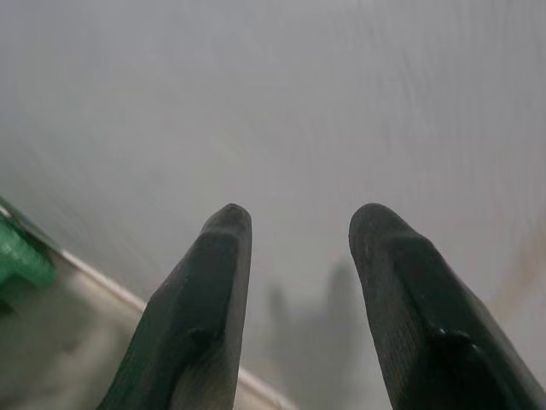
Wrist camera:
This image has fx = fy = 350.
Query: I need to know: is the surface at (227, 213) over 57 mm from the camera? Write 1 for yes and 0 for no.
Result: 1
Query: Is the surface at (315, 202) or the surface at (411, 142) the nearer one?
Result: The surface at (411, 142).
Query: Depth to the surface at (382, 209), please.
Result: 108 mm.
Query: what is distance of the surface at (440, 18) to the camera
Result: 96 mm.
